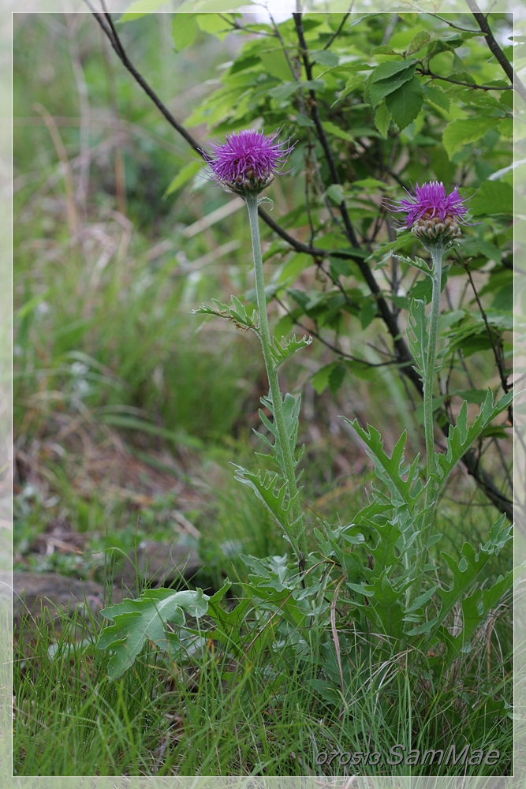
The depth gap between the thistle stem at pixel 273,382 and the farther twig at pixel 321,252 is 21.4 cm.
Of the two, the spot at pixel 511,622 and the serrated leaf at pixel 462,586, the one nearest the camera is the serrated leaf at pixel 462,586.
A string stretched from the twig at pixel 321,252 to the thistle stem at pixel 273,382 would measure 26.3 cm.
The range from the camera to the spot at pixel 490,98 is 89.3 cm.
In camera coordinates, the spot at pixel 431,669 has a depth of 83.6 cm.
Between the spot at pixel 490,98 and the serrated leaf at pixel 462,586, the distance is 45.5 cm.
